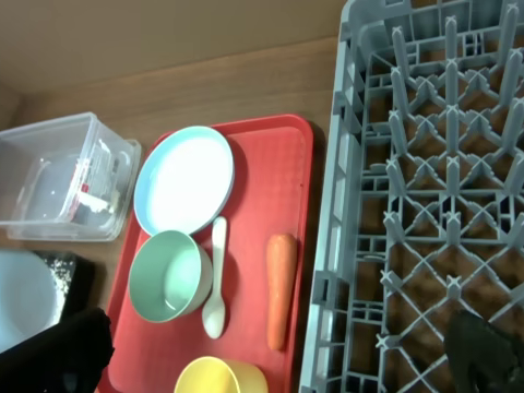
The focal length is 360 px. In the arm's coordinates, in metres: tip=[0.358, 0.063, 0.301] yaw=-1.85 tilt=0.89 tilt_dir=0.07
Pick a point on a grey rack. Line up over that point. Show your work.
Grey rack: at (475, 224)
Spot straight below the gripper: (394, 338)
Offset right in the picture ≈ 0.089 m
Offset up in the picture ≈ 0.107 m
Picture right, in the arm's axes = (cos(yaw), sin(yaw)) = (cos(-1.85), sin(-1.85)) = (-0.276, -0.961)
Picture up, in the arm's axes = (-sin(yaw), cos(yaw)) = (0.961, -0.276)
Move = offset right × picture right + offset up × picture up = 0.089 × (-0.276, -0.961) + 0.107 × (0.961, -0.276) = (0.078, -0.115) m
New position = tip + move = (0.358, 0.063) + (0.078, -0.115) = (0.436, -0.052) m
Distance to move = √(0.078² + (-0.115)²) = 0.139 m
Lined up already (within 0.02 m)? 0.139 ≥ 0.02, so no
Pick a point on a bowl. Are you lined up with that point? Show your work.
Bowl: at (169, 280)
Spot straight below the gripper: (394, 338)
Offset right in the picture ≈ -0.301 m
Offset up in the picture ≈ 0.076 m
Picture right, in the arm's axes = (cos(yaw), sin(yaw)) = (cos(-1.85), sin(-1.85)) = (-0.276, -0.961)
Picture up, in the arm's axes = (-sin(yaw), cos(yaw)) = (0.961, -0.276)
Move = offset right × picture right + offset up × picture up = -0.301 × (-0.276, -0.961) + 0.076 × (0.961, -0.276) = (0.156, 0.268) m
New position = tip + move = (0.358, 0.063) + (0.156, 0.268) = (0.514, 0.331) m
Distance to move = √(0.156² + 0.268²) = 0.310 m
Lined up (within 0.02 m)? 0.310 ≥ 0.02, so no
